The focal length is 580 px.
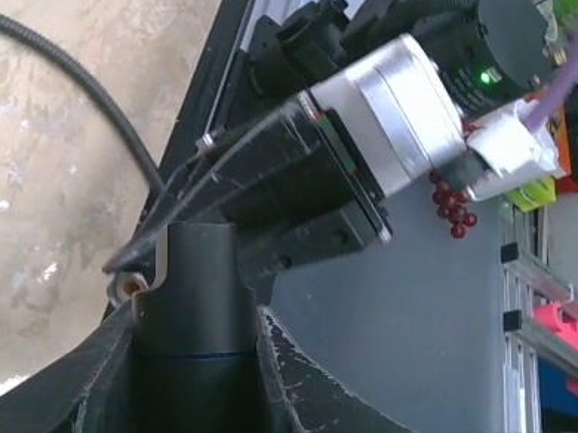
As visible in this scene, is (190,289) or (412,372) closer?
(190,289)

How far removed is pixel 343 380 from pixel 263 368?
0.515 meters

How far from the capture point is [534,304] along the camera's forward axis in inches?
36.29

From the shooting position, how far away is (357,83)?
22.9cm

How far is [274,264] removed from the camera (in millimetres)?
280

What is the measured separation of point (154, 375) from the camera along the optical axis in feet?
0.342

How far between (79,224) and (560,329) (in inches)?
30.07

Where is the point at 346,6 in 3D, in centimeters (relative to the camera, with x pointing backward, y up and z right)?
(-55.5, 19.8, 5.3)

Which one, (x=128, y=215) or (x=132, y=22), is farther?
(x=132, y=22)

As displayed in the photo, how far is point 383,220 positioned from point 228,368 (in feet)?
0.581

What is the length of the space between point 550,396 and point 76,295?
84.3 cm

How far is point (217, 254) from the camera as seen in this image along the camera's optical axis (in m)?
0.111

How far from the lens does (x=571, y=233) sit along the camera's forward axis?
2733 mm

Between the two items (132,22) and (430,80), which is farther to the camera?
(132,22)

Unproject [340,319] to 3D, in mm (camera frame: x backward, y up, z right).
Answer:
(-620, -109, 53)

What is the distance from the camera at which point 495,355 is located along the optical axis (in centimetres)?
79.8

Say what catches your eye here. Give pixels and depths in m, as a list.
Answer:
- short dark cylindrical fitting (196, 380): 0.103 m

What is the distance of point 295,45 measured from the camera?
57.9cm
